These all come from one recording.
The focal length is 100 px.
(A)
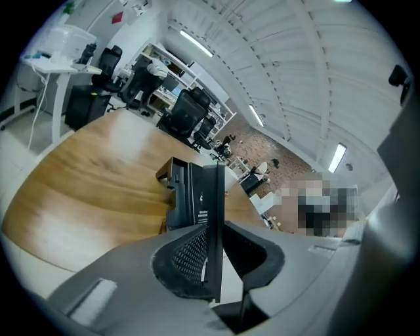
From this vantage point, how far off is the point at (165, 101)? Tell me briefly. Maybe 188 cm.
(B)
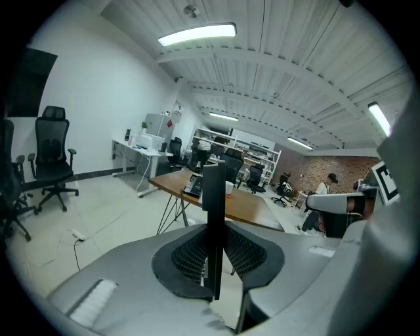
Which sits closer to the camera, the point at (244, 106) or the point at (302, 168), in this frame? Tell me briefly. The point at (244, 106) sits closer.
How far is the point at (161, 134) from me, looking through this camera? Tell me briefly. Around 193 cm.
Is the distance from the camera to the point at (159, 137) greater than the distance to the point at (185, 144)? No.
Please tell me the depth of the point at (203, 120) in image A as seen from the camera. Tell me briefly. It's roughly 232 cm from the lens.
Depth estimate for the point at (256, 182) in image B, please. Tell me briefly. Estimated at 276 cm.
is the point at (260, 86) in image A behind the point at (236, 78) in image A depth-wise No.
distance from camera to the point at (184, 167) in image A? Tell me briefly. Somewhere near 21 cm.
